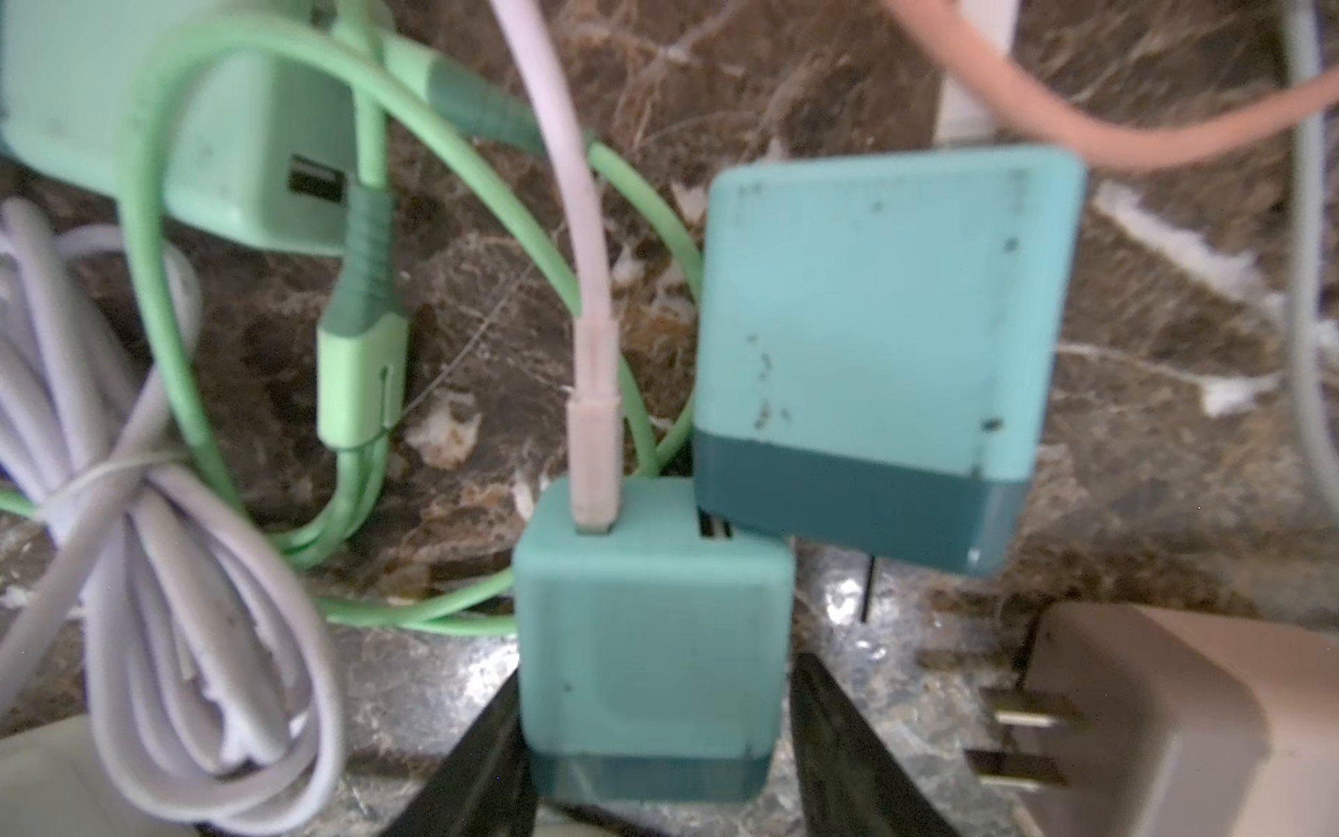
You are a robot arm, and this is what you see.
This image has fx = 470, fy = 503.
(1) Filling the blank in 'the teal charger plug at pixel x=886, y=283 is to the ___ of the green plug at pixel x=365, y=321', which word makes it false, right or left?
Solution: Left
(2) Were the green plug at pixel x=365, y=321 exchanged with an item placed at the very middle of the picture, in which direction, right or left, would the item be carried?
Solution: Left
